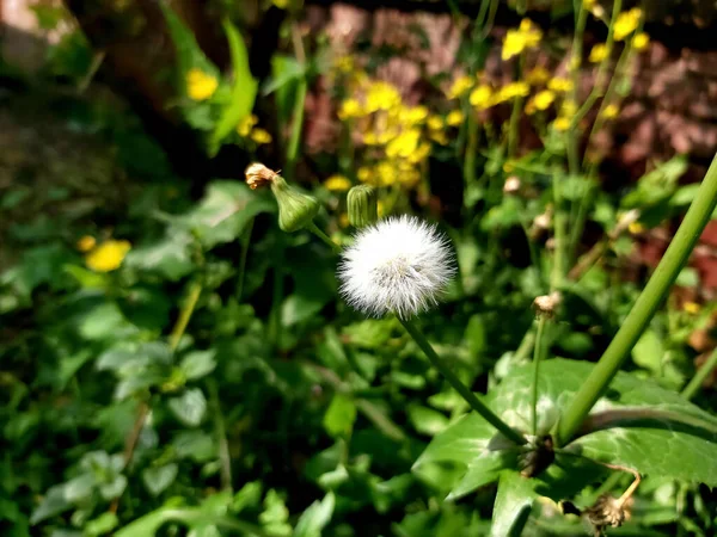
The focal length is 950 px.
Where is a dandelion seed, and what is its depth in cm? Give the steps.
Pixel: (396, 267)
Edges: (341, 288), (449, 250)
Apparent size = √((449 - 341)² + (288 - 250)²) = 114 px
Actual size ≈ 2.9 cm
Distance = focal length × actual size / apparent size = 950 × 2.9 / 114 = 24.2 cm
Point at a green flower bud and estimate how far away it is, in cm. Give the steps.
Pixel: (293, 205)
Edges: (275, 177), (306, 224)
Apparent size = √((306 - 275)² + (224 - 177)²) = 56 px
Actual size ≈ 1.3 cm
Distance = focal length × actual size / apparent size = 950 × 1.3 / 56 = 22.1 cm
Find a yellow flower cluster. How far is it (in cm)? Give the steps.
Pixel: (391, 134)
Edges: (361, 82), (418, 179)
Apparent size = √((418 - 361)² + (179 - 82)²) = 113 px
Actual size ≈ 5.5 cm
Distance = focal length × actual size / apparent size = 950 × 5.5 / 113 = 46.2 cm
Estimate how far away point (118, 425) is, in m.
0.377
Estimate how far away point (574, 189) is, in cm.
40.3
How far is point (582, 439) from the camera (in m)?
0.265
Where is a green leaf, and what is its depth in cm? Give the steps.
Pixel: (238, 90)
Edges: (213, 155), (238, 31)
Apparent size = √((238 - 213)² + (155 - 31)²) = 126 px
Actual size ≈ 5.5 cm
Distance = focal length × actual size / apparent size = 950 × 5.5 / 126 = 41.5 cm
